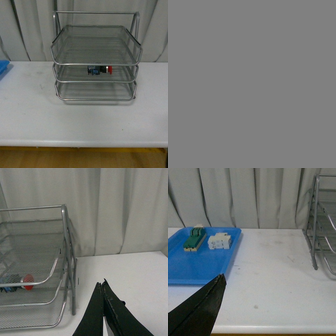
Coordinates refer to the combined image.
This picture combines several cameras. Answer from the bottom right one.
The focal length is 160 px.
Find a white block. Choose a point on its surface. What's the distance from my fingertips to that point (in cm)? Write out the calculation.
Where the fingertips would meet: pixel (287, 276), depth ≈ 10.2 cm
White block: pixel (220, 241), depth ≈ 59.1 cm
Ahead = object depth − fingertip depth = 59.1 − 10.2 = 48.9 cm
Right of the fingertips ≈ -20.5 cm
Down from the fingertips ≈ -2.5 cm
Total distance = √(ahead² + right² + down²) = √(48.9² + (-20.5)² + (-2.5)²) = 53.1 cm
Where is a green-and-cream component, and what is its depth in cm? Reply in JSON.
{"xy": [194, 239], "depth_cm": 61.1}
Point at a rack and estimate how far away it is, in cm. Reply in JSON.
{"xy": [317, 224], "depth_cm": 52.6}
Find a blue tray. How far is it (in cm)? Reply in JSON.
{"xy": [169, 264], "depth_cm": 52.3}
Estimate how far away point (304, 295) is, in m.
0.418
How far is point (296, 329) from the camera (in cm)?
34.0
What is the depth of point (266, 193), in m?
0.645
